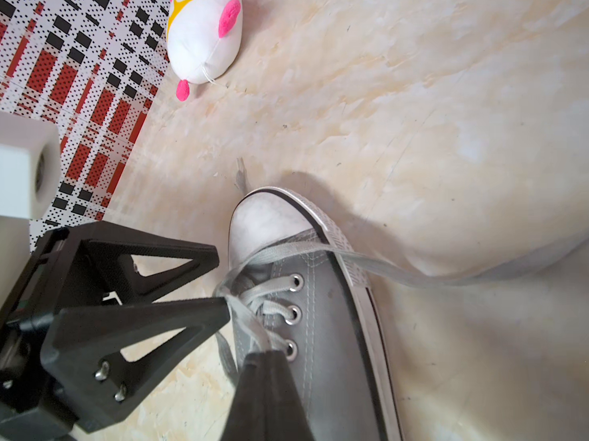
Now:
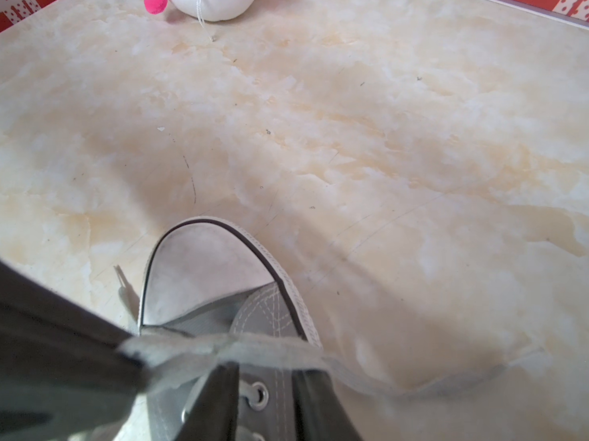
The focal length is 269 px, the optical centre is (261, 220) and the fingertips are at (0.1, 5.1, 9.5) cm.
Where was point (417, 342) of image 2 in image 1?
[484, 232]
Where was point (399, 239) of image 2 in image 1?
[431, 143]
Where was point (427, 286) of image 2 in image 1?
[478, 171]
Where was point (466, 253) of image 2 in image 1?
[516, 112]
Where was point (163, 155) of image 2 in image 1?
[222, 192]
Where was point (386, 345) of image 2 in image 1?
[450, 249]
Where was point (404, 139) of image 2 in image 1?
[405, 46]
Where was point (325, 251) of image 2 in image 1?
[361, 195]
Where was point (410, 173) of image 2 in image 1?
[422, 74]
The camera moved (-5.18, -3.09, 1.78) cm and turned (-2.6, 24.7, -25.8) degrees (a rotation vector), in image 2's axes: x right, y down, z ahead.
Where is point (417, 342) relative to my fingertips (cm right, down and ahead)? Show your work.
In image 1: (484, 232)
Lens distortion: small
Corrected for the turn = (484, 232) rotated by (2.6, -24.7, 25.8) degrees = (317, 273)
Parallax in x = 317 - 417 = -100 px
Pixels from centre = 317 - 261 = 56 px
Depth = (focal length * move right - pixels from centre * move ahead) / parallax = (269 * (-5.18) - 56 * 1.78) / (-100) = (-1393.42 - 99.68) / (-100) = -1493.1 / (-100) = 14.9 cm
Right of the camera ~ 8.6 cm
Down from the camera ~ 6.3 cm
Offset = (right, down, depth) - fingertips = (8.6, 6.3, 14.9) - (0.1, 5.1, 9.5) = (8.5, 1.2, 5.4) cm
Between the fingers? no
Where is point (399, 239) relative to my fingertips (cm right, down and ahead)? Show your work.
In image 1: (431, 143)
Lens distortion: small
Corrected for the turn = (431, 143) rotated by (2.6, -24.7, 25.8) degrees = (316, 190)
Parallax in x = 316 - 399 = -83 px
Pixels from centre = 316 - 261 = 55 px
Depth = (focal length * move right - pixels from centre * move ahead) / parallax = (269 * (-5.18) - 55 * 1.78) / (-83) = (-1393.42 - 97.9) / (-83) = -1491.32 / (-83) = 18.0 cm
Right of the camera = (x - centre x) * depth / focal length = (399 - 261) * 18.0 / 269 = 9.2 cm
Down from the camera = (y - centre y) * depth / focal length = (239 - 220) * 18.0 / 269 = 1.3 cm
Offset = (right, down, depth) - fingertips = (9.2, 1.3, 18.0) - (0.1, 5.1, 9.5) = (9.1, -3.8, 8.5) cm
Between the fingers? no
